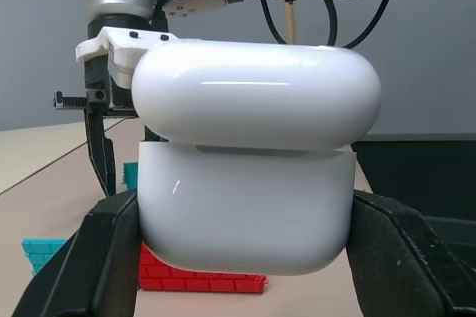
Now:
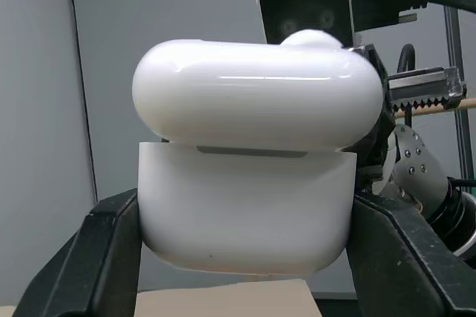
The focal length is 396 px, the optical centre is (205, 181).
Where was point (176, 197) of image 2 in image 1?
moved
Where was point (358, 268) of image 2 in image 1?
on the gripper
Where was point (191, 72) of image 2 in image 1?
moved
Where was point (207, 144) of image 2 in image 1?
moved
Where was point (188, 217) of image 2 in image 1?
moved
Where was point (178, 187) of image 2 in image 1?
moved
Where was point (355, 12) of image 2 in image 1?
out of view
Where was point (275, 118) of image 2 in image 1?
moved
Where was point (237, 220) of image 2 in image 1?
moved
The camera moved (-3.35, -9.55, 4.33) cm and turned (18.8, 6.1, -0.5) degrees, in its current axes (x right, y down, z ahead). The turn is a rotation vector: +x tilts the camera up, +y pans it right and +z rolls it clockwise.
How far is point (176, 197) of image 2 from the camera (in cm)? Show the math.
Same point in image 1: it moved, so can't triangulate
Depth ≈ 9.1 cm
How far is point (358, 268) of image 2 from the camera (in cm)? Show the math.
Same point in image 1: it moves with the camera, so can't triangulate
Depth ≈ 8.8 cm
